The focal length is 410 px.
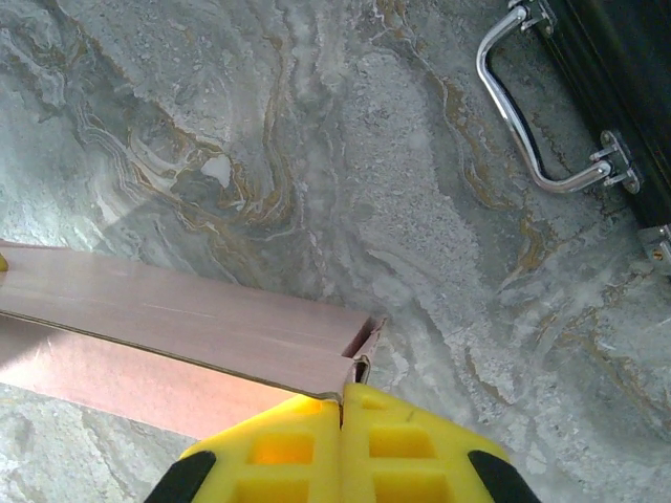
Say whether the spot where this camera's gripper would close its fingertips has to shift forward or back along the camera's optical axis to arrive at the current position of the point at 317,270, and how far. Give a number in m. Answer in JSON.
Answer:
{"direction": "forward", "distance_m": 0.157}

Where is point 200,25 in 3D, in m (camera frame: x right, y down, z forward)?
(-0.091, -0.152, 0.272)

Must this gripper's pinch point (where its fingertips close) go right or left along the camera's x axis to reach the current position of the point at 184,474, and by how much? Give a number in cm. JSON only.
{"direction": "left", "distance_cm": 2.3}

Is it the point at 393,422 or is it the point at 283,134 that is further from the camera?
the point at 283,134

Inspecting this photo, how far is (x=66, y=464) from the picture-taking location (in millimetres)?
257

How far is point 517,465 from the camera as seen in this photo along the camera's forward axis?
0.750 feet

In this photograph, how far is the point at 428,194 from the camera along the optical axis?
246 mm

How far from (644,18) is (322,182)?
17.3 cm

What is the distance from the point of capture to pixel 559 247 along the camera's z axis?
0.773 ft

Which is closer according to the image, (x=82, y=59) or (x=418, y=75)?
(x=418, y=75)

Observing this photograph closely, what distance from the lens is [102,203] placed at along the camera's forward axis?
269 millimetres

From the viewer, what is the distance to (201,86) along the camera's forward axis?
0.880 ft

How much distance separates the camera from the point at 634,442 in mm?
223

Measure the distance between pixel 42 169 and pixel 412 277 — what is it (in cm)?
25.8

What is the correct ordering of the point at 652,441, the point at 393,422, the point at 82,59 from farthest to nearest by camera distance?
the point at 82,59
the point at 652,441
the point at 393,422

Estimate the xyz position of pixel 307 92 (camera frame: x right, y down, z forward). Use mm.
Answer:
(-19, -101, 260)

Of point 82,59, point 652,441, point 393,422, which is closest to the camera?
point 393,422

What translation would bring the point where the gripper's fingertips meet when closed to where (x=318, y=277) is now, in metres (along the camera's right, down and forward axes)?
(-0.012, -0.020, 0.156)

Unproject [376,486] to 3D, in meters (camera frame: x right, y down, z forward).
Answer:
(0.006, 0.033, 0.058)

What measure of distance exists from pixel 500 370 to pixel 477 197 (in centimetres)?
10.1

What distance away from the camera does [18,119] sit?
0.923ft

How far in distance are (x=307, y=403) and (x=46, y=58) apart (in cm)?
32.7

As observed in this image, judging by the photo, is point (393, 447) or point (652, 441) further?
point (652, 441)

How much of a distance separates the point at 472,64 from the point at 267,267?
17.7 cm

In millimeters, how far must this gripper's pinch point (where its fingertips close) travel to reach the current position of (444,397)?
163

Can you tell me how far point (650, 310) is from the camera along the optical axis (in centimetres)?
22.7

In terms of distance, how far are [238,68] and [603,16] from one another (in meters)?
0.203
